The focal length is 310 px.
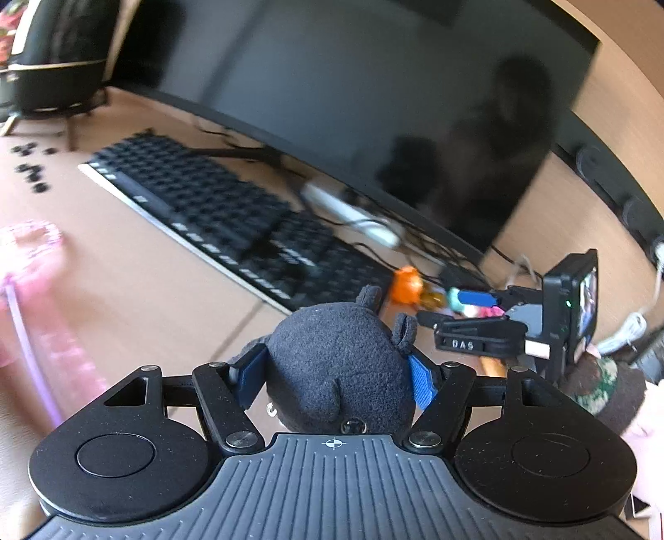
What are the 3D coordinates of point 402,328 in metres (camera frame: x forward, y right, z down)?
(0.127, 0.029, 0.022)

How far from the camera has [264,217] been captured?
33.3 centimetres

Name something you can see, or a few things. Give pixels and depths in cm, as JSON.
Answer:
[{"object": "dark grey plush toy", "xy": [338, 362], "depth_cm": 11.1}, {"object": "orange toy", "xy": [407, 285], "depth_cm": 39.9}]

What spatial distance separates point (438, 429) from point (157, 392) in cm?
7.5

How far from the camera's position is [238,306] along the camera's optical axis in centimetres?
28.0

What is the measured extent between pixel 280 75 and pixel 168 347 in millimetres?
348

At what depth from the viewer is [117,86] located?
0.369 m

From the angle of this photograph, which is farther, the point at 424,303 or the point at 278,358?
the point at 424,303

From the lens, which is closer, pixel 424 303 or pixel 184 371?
pixel 184 371

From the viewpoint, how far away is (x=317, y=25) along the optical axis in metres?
0.305

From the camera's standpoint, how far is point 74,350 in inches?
6.60

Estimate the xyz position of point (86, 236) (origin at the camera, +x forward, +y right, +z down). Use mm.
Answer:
(242, -247, -40)

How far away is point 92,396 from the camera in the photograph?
0.509 ft

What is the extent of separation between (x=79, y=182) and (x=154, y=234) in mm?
152

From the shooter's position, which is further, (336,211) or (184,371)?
(336,211)

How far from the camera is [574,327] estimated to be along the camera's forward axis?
0.617 feet

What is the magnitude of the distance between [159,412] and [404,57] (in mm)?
410

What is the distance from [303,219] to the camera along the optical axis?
1.161 ft
